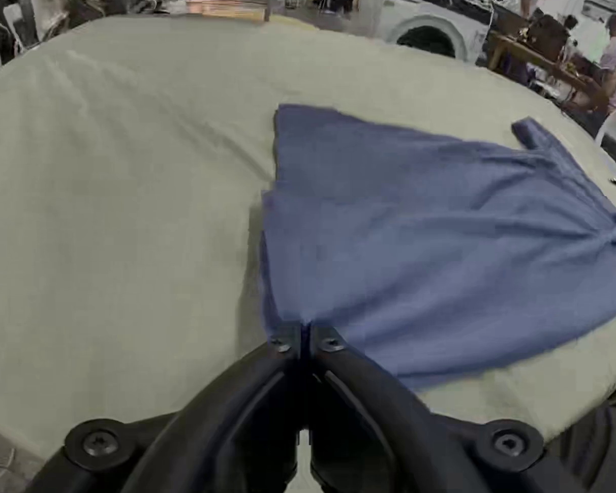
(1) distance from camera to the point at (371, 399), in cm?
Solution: 7.5 centimetres
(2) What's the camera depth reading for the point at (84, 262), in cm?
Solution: 17.1 centimetres
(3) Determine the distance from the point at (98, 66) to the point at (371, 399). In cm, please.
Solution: 59.5 centimetres
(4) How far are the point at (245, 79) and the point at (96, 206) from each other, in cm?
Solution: 29.7 centimetres
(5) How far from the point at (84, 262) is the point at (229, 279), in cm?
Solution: 11.1 centimetres
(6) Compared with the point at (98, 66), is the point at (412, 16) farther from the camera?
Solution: yes
